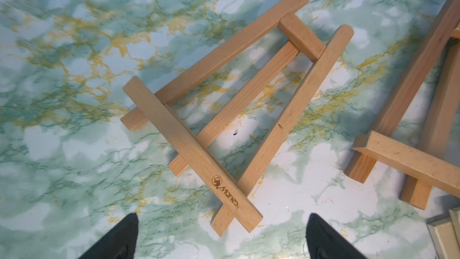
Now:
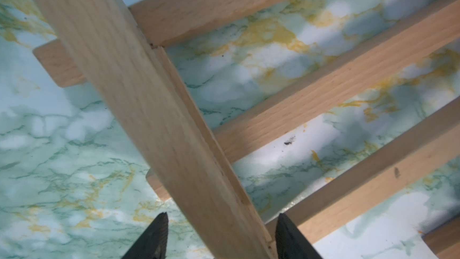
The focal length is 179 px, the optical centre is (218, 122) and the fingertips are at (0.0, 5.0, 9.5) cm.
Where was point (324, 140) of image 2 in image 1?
[253, 127]
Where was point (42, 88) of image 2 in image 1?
[118, 138]
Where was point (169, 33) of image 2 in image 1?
[168, 99]
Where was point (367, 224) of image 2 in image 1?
[302, 172]
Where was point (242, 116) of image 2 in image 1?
[206, 125]
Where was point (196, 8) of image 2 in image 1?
[176, 88]
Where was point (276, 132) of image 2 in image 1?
[222, 126]
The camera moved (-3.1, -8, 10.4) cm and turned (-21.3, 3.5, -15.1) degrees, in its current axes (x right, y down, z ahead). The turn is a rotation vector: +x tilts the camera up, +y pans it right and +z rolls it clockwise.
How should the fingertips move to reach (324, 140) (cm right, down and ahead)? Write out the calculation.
In image 1: (253, 127)
Lens distortion: small
With the camera's turn undone = (253, 127) rotated by (21.3, -3.5, 15.1) degrees = (250, 67)
Parallax in x = 250 - 324 = -74 px
Pixels from centre = 250 - 218 = 32 px
Depth = (focal length * move right - pixels from centre * move ahead) / parallax = (179 * (-3.1) - 32 * 10.4) / (-74) = (-554.9 - 332.8) / (-74) = -887.7 / (-74) = 12.0 cm
Right of the camera = (x - centre x) * depth / focal length = (324 - 218) * 12.0 / 179 = 7.1 cm
Down from the camera = (y - centre y) * depth / focal length = (140 - 122) * 12.0 / 179 = 1.2 cm
From the fingertips = (right, down, depth) - fingertips = (7.1, 1.2, 12.0) - (0.0, 5.0, 9.5) = (7.1, -3.8, 2.5) cm
Would closing now pinch that exact spot? no
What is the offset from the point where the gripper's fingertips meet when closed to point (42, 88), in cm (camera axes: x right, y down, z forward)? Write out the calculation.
In image 1: (118, 138)
Lens distortion: small
With the camera's turn undone = (118, 138) rotated by (21.3, -3.5, 15.1) degrees = (104, 38)
Parallax in x = 104 - 42 = 62 px
Pixels from centre = 104 - 218 = -114 px
Depth = (focal length * move right - pixels from centre * move ahead) / parallax = (179 * (-3.1) - (-114) * 10.4) / 62 = (-554.9 - (-1185.6)) / 62 = 630.7 / 62 = 10.2 cm
Right of the camera ≈ -10.1 cm
Down from the camera ≈ -1.8 cm
From the fingertips = (right, down, depth) - fingertips = (-10.1, -1.8, 10.2) - (0.0, 5.0, 9.5) = (-10.1, -6.8, 0.7) cm
Would closing now pinch that exact spot? no
